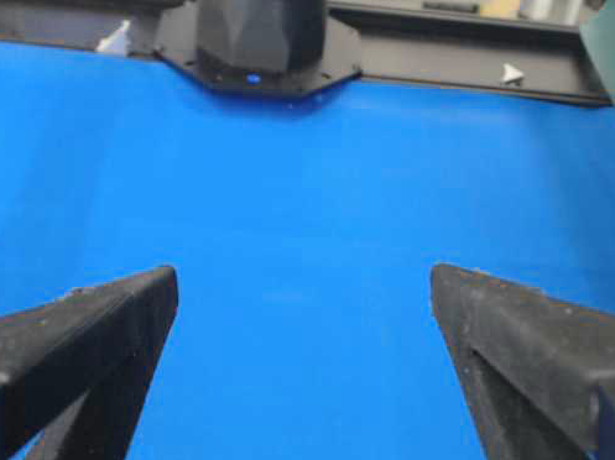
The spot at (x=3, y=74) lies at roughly 71 cm from the camera.
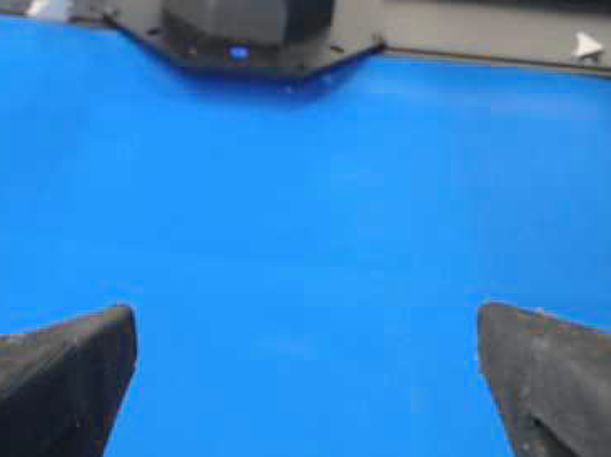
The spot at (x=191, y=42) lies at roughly 74 cm from the camera.
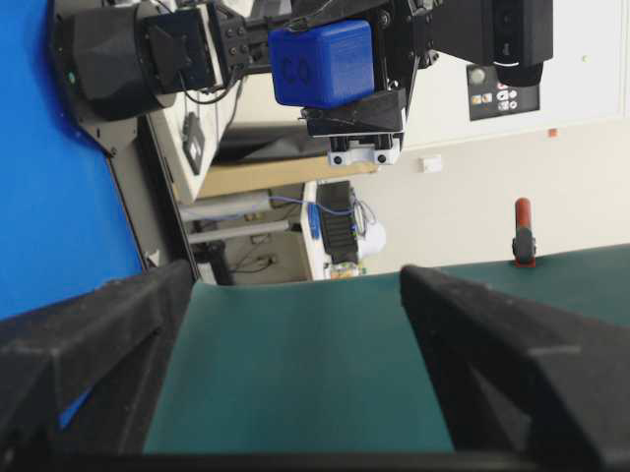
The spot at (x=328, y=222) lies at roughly 255 cm from the camera.
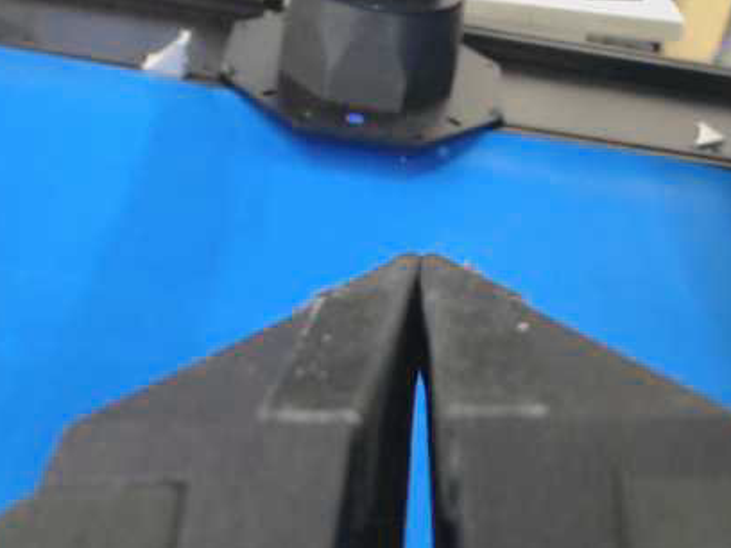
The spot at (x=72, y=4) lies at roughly 90 cm from the camera.
